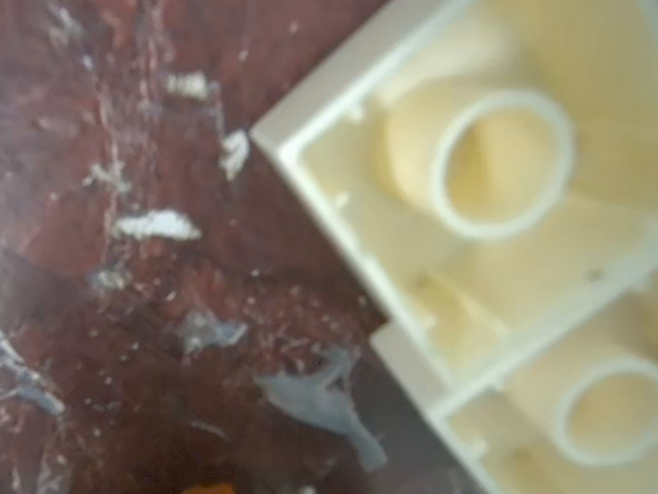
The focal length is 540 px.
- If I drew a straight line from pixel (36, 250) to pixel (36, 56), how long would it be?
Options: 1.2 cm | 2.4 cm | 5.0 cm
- 2.4 cm
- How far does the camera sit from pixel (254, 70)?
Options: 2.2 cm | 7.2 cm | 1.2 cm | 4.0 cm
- 7.2 cm
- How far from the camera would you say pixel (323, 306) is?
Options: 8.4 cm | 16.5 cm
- 8.4 cm
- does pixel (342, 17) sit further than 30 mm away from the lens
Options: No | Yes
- Yes
